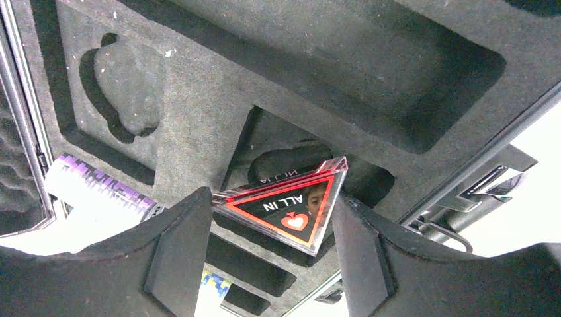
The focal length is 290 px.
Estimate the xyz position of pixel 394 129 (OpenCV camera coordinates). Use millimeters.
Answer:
(43, -11, 107)

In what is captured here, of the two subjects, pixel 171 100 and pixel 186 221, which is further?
pixel 171 100

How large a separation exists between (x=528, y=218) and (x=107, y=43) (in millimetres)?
244

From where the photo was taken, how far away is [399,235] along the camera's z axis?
8.4cm

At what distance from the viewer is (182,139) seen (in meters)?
0.138

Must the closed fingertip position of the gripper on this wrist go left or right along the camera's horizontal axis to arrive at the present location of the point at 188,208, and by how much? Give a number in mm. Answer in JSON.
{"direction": "left", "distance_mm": 31}

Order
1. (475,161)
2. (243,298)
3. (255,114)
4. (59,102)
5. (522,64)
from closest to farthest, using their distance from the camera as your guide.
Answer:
(522,64), (475,161), (255,114), (59,102), (243,298)

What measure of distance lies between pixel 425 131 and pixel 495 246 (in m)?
0.138

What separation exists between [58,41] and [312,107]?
4.97 inches

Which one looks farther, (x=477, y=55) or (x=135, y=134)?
(x=135, y=134)

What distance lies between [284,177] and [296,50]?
0.057m

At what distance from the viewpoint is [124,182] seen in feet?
0.578

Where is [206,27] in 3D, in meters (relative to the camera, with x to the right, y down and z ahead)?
(-0.028, -0.050, 0.110)

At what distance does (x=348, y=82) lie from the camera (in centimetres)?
10.8

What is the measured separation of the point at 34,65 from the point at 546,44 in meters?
0.203

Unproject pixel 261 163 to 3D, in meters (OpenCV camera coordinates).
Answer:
(-0.008, 0.003, 0.139)

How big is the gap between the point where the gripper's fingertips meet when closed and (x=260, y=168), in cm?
1.7

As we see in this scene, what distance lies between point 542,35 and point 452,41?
0.021m

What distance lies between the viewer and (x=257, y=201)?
0.456 ft

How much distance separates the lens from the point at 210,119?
0.410ft

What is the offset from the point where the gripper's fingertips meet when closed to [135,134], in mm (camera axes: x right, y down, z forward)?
(-78, -32, 13)

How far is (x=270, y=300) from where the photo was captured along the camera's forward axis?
0.213 metres

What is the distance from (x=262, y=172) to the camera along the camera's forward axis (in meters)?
0.141

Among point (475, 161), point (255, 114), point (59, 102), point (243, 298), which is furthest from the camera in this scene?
point (243, 298)

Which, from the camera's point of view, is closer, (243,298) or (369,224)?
(369,224)

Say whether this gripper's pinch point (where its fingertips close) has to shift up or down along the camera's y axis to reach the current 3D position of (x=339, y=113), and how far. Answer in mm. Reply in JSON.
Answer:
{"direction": "up", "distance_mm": 35}

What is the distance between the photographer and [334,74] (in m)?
0.108
